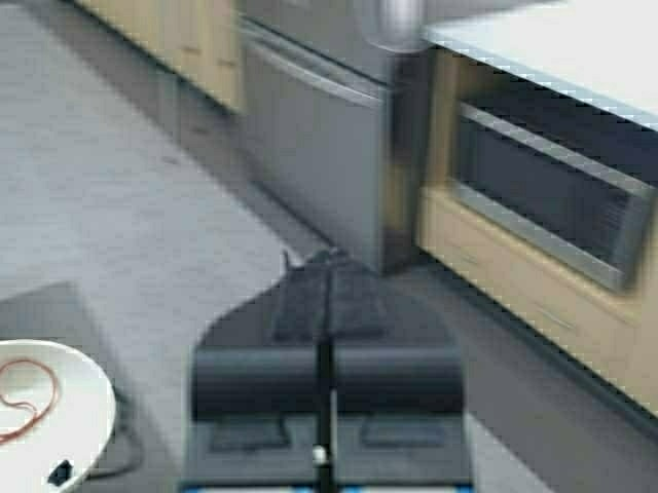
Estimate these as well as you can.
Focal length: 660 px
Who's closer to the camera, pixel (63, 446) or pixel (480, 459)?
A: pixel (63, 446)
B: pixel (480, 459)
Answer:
A
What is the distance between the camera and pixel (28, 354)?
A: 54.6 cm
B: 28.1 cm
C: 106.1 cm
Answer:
A
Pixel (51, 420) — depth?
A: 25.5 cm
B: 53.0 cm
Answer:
B
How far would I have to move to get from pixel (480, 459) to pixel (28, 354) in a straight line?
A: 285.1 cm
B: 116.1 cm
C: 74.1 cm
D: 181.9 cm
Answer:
B
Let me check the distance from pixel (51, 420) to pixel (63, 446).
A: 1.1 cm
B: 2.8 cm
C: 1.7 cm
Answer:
B
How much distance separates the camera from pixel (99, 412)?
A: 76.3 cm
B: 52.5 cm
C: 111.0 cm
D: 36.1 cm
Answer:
B
